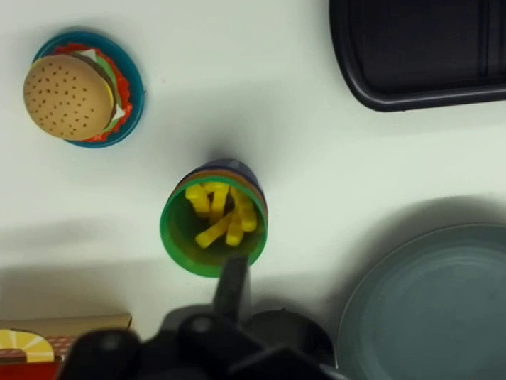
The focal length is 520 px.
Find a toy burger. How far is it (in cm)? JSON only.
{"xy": [81, 82], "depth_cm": 39.5}
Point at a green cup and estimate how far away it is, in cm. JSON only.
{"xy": [226, 171], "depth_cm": 39.3}
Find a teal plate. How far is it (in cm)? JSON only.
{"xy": [438, 331], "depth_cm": 53.8}
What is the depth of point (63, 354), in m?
0.437
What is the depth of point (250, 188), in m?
0.387
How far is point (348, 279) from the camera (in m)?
0.524
